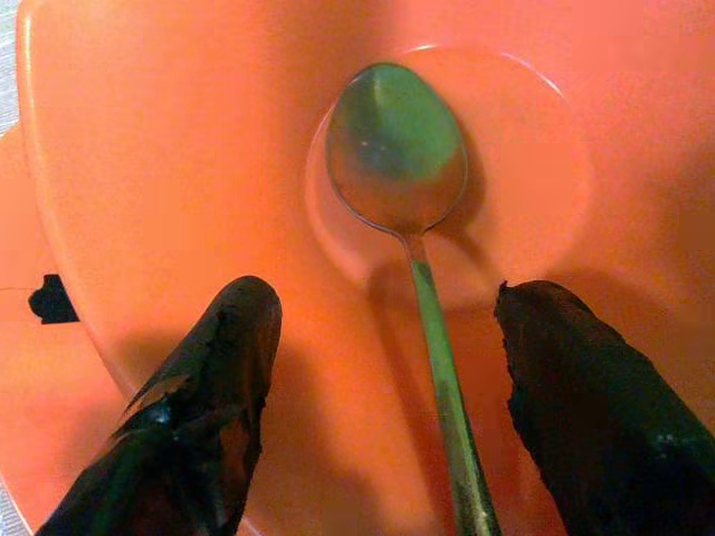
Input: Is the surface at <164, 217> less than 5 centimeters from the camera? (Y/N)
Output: N
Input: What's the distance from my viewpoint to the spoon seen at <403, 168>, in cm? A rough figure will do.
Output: 13 centimeters, roughly.
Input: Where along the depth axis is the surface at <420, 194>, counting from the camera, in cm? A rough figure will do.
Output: Looks like 13 centimeters.
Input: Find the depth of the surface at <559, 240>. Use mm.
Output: Looks like 137 millimeters.
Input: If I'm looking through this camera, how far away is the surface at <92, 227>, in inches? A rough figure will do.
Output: The surface at <92, 227> sits about 4 inches away.
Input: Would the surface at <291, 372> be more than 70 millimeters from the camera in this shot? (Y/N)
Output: Y
